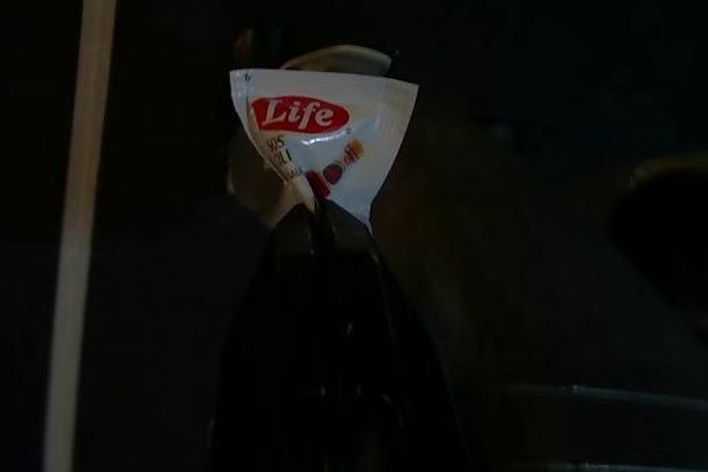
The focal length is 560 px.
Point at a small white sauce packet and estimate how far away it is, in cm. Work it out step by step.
Pixel: (319, 137)
Opposite edges: (232, 99), (396, 157)
Size in the image = √((396 - 232)² + (157 - 99)²) = 174 px
True size ≈ 3.8 cm
Distance = focal length · true size / size in the image = 560 · 3.8 / 174 = 12.2 cm
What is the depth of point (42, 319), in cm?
56.1
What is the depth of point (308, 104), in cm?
12.1
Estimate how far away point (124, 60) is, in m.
0.52
